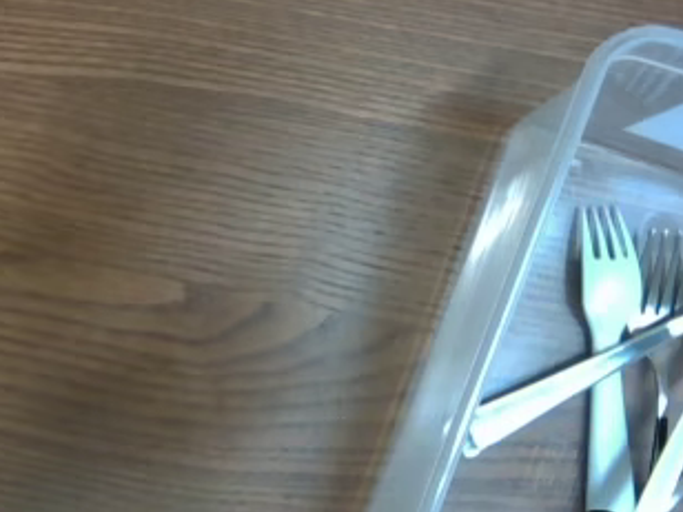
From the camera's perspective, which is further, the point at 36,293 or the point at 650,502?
the point at 650,502

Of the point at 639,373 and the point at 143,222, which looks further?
the point at 639,373

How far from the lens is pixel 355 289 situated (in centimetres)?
33.6

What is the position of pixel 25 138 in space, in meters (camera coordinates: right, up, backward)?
(-0.146, 0.055, -0.316)

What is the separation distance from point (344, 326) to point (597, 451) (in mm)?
127

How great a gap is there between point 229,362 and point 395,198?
10.7 cm

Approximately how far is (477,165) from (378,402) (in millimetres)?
118

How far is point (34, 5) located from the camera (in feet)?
1.043

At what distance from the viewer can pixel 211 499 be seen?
0.325m

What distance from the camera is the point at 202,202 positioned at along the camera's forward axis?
327 millimetres

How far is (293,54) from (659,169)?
0.569 feet

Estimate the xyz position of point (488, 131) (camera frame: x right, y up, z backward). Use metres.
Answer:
(0.065, 0.057, -0.347)

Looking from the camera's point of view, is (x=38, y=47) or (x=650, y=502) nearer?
(x=38, y=47)

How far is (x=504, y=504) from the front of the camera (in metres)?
0.344

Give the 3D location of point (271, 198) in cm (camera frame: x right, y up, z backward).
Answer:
(-3.3, 2.6, -33.2)

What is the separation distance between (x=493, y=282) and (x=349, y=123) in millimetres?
97

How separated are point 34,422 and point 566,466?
0.247 m

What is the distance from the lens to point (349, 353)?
0.335m

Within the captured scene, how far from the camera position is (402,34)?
342mm

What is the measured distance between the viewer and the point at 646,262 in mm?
350

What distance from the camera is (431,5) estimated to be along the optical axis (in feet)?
1.129
